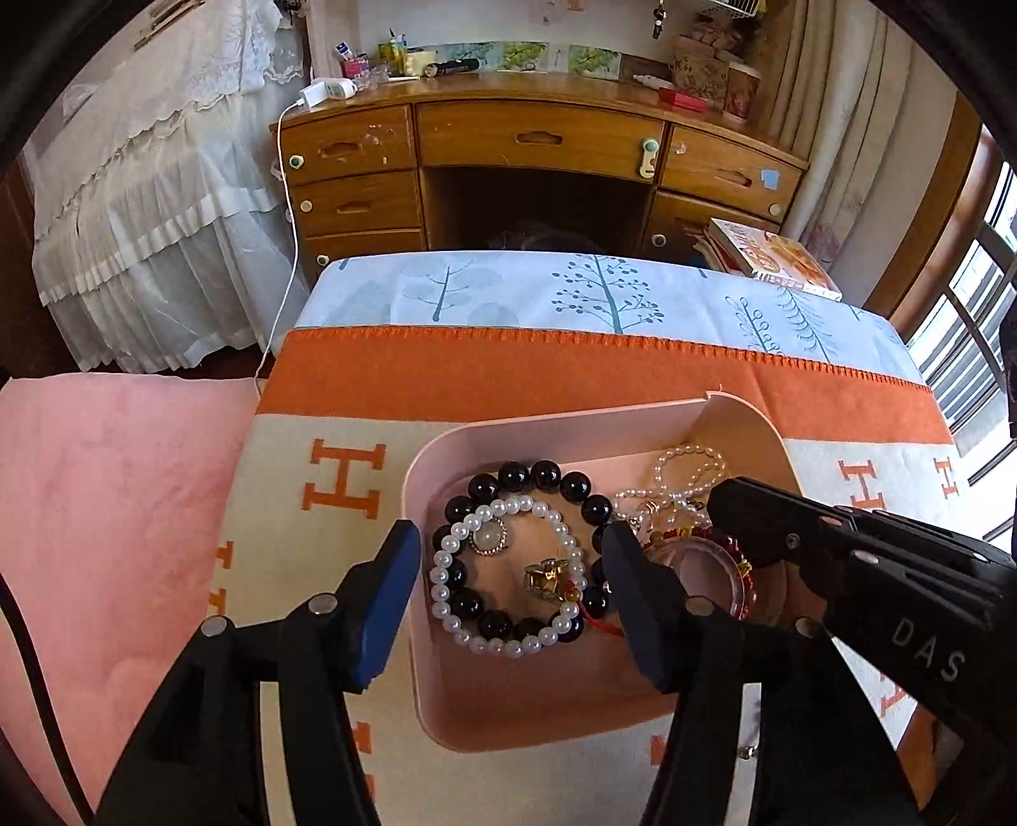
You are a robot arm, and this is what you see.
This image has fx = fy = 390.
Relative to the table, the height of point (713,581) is 0.9 in.
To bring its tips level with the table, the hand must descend 2.1 in.
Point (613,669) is 0.0 in above the table.
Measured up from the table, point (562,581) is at 0.7 in.
